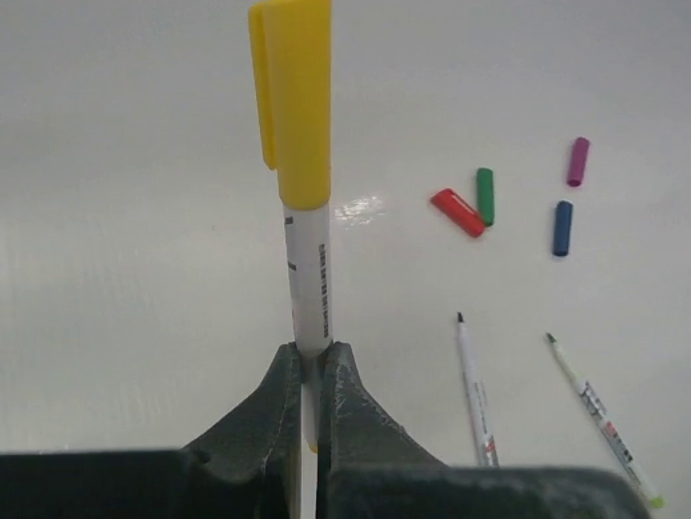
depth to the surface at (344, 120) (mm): 350
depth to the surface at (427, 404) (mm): 310
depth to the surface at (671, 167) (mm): 457
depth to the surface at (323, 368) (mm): 140
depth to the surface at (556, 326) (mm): 362
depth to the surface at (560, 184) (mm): 403
